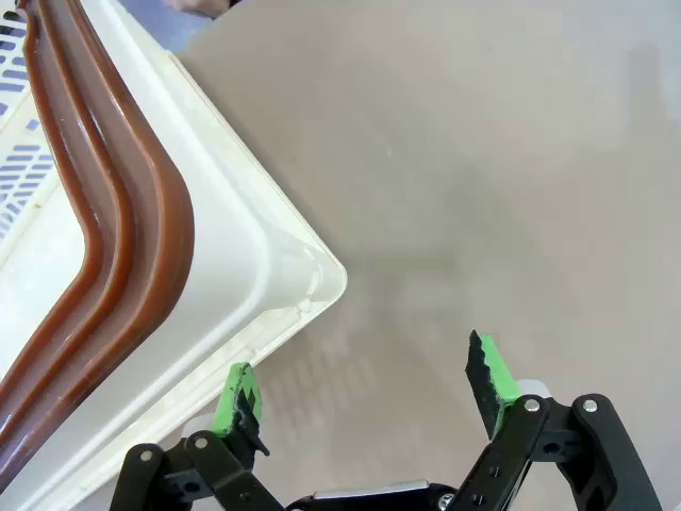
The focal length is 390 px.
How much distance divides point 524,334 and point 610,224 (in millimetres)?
102

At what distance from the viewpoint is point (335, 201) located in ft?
0.830

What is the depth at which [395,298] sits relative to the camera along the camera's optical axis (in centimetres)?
24.2

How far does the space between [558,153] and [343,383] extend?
0.216m

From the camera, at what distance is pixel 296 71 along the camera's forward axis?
0.870 ft

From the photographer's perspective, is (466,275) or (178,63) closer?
(466,275)

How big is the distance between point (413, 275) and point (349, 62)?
0.162 meters

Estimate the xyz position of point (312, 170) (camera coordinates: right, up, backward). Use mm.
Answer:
(-20, 62, -257)

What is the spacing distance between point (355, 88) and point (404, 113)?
0.132 ft

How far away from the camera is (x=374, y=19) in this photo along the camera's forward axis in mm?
260

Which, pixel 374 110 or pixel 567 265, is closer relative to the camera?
pixel 567 265

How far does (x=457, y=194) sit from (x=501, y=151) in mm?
45

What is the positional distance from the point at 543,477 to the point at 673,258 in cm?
18.8

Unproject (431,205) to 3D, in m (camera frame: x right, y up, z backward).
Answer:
(0.058, 0.036, -0.243)

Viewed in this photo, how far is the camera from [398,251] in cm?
24.4

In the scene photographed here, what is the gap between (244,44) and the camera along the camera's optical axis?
274mm

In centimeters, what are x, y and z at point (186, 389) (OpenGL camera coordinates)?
(-11.1, -9.1, -25.1)

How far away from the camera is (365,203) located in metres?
0.250

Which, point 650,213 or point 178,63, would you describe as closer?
point 650,213

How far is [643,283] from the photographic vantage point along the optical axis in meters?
0.217

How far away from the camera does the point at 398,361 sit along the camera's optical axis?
23.8 cm
